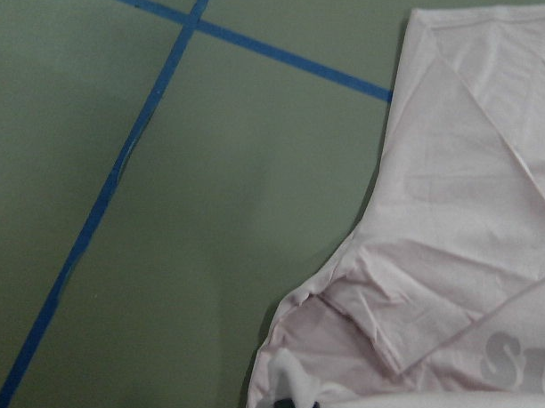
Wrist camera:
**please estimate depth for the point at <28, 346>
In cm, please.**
29.1cm

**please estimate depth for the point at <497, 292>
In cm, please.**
29.9cm

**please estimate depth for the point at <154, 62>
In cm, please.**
33.4cm

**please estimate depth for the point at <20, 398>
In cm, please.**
28.4cm

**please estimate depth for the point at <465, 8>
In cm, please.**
34.6cm

